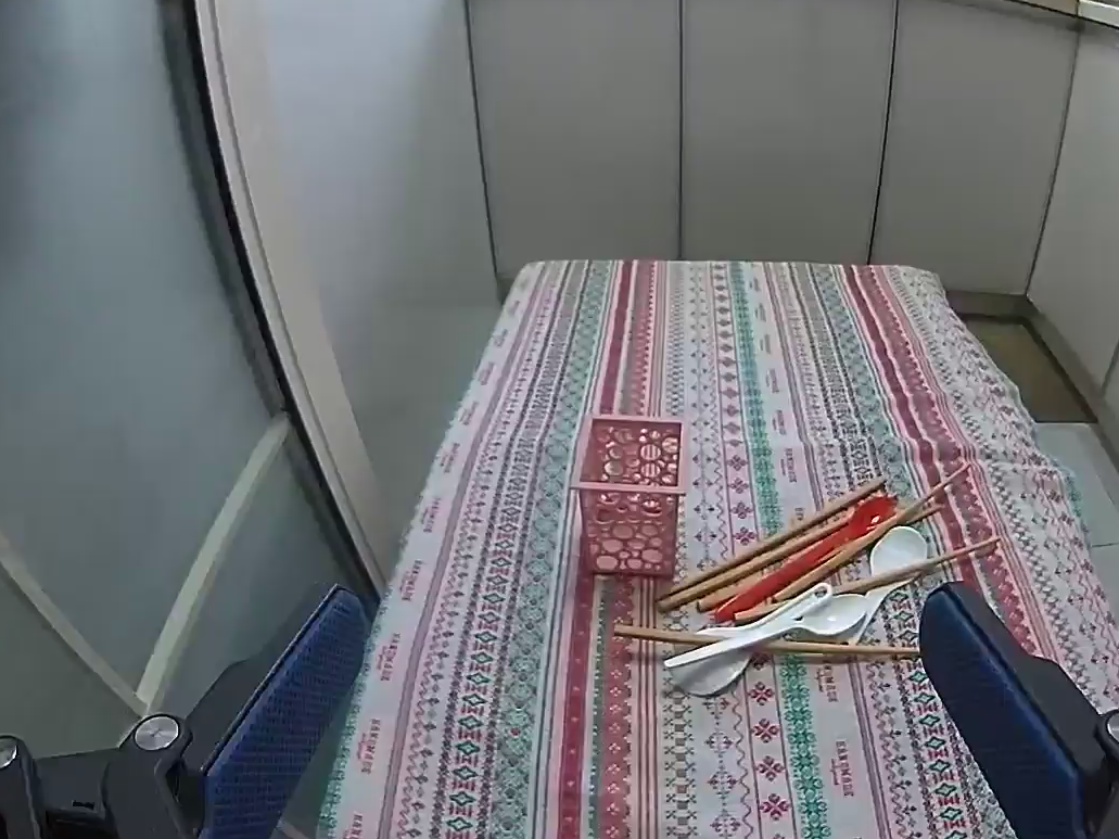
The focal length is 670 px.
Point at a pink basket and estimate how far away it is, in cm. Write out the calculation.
Location: (626, 534)
Opposite edges: (623, 574), (633, 416)
Size in the image = sqrt((633 - 623)^2 + (574 - 416)^2) = 158 px
True size: about 12.2 cm
Depth = focal length * true size / size in the image = 670 * 12.2 / 158 = 51.7 cm
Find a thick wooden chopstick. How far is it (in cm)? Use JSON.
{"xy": [777, 548], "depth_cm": 52.5}
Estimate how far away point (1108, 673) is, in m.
0.401
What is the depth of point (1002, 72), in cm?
107.7
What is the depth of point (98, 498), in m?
0.262
